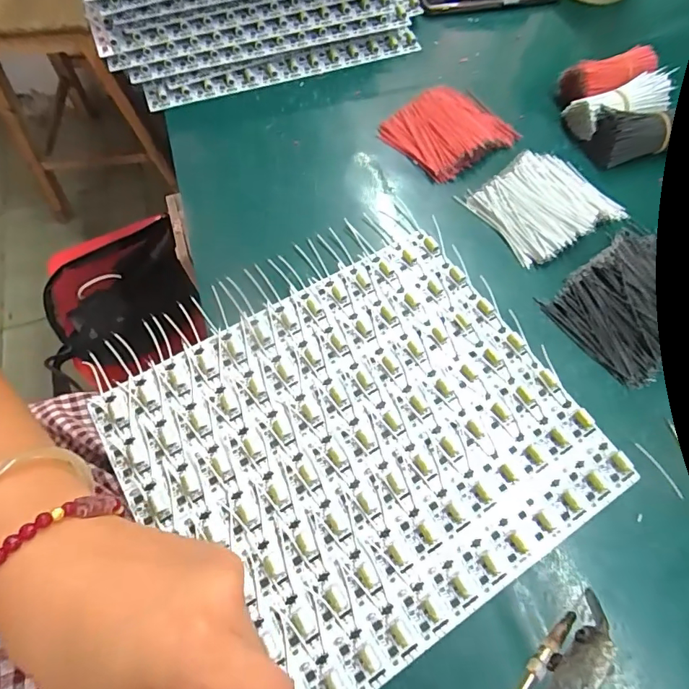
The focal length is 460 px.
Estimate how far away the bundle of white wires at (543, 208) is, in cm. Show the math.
Endpoints: (456, 197), (629, 216)
Real span ≈ 14.8 cm
Span in the image = √((629 - 456)² + (216 - 197)²) = 174 px
Depth = focal length · real span / span in the image = 460 · 14.8 / 174 = 39.1 cm
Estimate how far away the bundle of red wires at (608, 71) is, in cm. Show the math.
Endpoints: (557, 89), (658, 56)
Real span ≈ 10.3 cm
Span in the image = √((658 - 557)² + (89 - 56)²) = 106 px
Depth = focal length · real span / span in the image = 460 · 10.3 / 106 = 44.7 cm
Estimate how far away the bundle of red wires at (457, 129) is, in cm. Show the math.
Endpoints: (378, 128), (519, 139)
Real span ≈ 13.3 cm
Span in the image = √((519 - 378)² + (139 - 128)²) = 141 px
Depth = focal length · real span / span in the image = 460 · 13.3 / 141 = 43.4 cm
